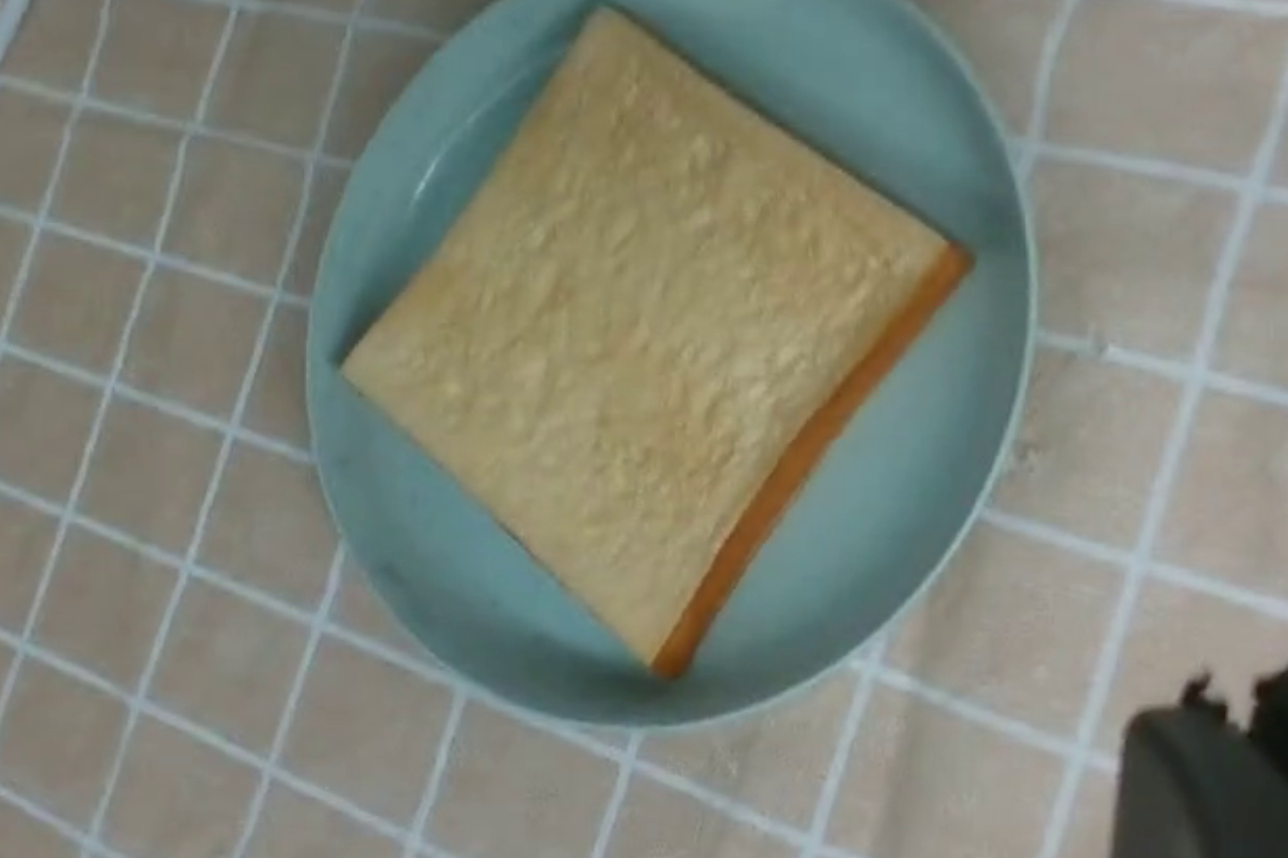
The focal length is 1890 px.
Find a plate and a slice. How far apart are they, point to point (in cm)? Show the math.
Plate: pixel (815, 40), depth ≈ 44.3 cm
Slice: pixel (676, 290), depth ≈ 43.3 cm
Gap in the image plane ≈ 6.8 cm
Depth gap = 44.3 - 43.3 = 1.0 cm
Straight-line distance = sqrt(gap in the image plane^2 + depth gap^2) = sqrt(6.8^2 + 1.0^2) = 6.9 cm
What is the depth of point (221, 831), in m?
0.505
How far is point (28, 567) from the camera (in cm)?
56.4
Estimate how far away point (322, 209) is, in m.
0.531
